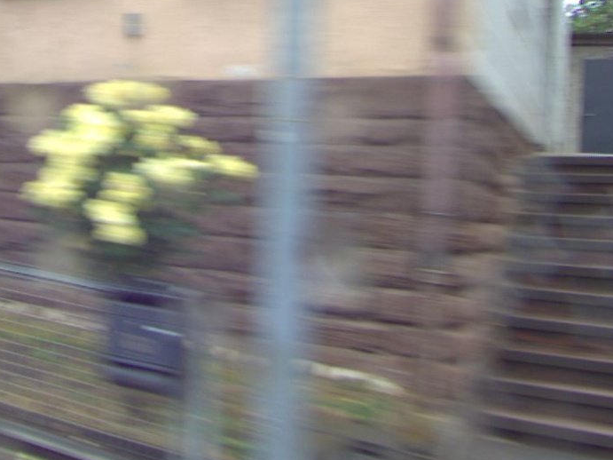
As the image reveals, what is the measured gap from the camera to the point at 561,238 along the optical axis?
7487 millimetres

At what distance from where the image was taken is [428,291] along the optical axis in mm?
5617

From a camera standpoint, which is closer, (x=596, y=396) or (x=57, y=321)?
(x=596, y=396)

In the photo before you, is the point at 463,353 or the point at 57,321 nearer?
the point at 463,353

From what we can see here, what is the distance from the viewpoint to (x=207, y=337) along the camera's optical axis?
579cm

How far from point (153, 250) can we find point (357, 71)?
227cm

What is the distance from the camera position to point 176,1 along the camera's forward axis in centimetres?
606

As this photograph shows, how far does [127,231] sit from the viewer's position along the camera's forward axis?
3.52 meters

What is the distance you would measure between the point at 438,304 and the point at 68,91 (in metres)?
2.94

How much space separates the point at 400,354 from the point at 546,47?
19.9ft

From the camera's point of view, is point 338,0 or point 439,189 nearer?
point 439,189

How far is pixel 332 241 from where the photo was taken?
5.70m

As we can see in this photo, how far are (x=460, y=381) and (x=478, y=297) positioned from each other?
2.18 ft

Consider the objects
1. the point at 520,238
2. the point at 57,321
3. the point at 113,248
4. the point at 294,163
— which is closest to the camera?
the point at 294,163

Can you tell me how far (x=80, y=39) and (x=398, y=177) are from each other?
2.53m

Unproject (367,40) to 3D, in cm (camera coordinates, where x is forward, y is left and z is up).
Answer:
(569, -37, 115)

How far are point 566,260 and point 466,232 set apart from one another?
1942mm

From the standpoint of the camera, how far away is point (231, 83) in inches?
232

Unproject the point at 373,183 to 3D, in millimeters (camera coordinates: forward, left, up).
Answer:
(5622, -390, 278)

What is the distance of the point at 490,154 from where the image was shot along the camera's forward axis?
599 centimetres

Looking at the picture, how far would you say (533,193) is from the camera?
8.06m

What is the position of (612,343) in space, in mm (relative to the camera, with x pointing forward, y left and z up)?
(6260, -1879, -681)

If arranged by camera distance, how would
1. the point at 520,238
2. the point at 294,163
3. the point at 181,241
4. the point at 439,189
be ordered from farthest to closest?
1. the point at 520,238
2. the point at 439,189
3. the point at 181,241
4. the point at 294,163
